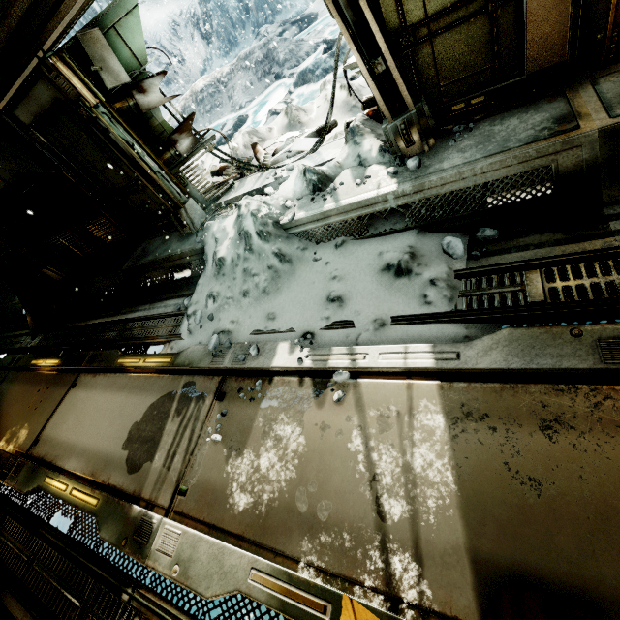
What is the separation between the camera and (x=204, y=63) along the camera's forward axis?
26266 millimetres

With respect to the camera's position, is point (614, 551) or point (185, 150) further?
point (185, 150)

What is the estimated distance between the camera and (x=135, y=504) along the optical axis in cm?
316

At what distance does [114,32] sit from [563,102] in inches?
216

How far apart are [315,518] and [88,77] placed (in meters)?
6.10

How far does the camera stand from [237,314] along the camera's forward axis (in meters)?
4.05

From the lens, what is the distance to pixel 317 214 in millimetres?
3867

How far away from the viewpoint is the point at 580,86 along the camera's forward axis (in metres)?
2.87

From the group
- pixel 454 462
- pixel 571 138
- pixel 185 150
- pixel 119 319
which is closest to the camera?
pixel 454 462

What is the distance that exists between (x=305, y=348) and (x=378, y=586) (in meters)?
1.90

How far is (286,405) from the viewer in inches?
117

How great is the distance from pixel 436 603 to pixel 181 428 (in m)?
2.77

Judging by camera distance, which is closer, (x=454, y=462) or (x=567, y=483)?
(x=567, y=483)

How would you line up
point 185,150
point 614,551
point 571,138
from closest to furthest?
1. point 614,551
2. point 571,138
3. point 185,150

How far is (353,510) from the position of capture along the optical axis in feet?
7.14

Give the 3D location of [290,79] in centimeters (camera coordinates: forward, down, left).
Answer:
(1370, -1017, 88)

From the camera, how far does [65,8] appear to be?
3.38m

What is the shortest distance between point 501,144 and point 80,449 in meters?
6.10

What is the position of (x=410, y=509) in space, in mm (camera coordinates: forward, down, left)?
(2021, 1298, -654)

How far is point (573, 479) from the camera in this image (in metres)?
1.74

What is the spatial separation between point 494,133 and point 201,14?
32.4 meters

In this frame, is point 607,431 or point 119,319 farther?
point 119,319

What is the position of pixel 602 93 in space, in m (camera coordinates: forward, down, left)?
(2.69, -1.88, -2.54)
